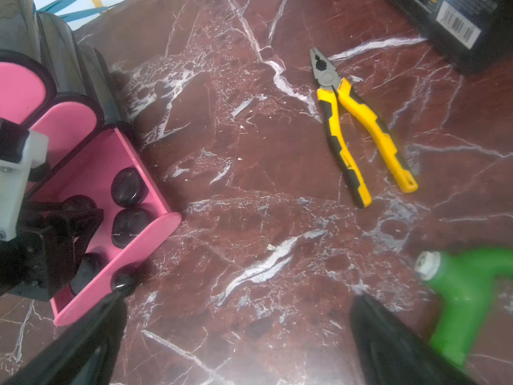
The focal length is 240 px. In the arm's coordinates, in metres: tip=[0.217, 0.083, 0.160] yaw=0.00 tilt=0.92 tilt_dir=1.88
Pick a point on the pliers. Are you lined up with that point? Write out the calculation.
Pliers: pixel (386, 146)
Spot straight below the gripper: (295, 289)
Error right in the picture ≈ 0.095 m
Error up in the picture ≈ 0.114 m
Picture right, in the arm's axes = (cos(yaw), sin(yaw)) = (cos(0.00), sin(0.00)) = (1.000, 0.000)
Picture up, in the arm's axes = (-sin(yaw), cos(yaw)) = (0.000, 1.000)
Move = error right × picture right + error up × picture up = 0.095 × (1.000, 0.000) + 0.114 × (0.000, 1.000) = (0.095, 0.114) m
New position = tip + move = (0.217, 0.083) + (0.095, 0.114) = (0.312, 0.197) m
Length of the move = √(0.095² + 0.114²) = 0.148 m
Lined up (within 0.02 m)? 0.148 ≥ 0.02, so no
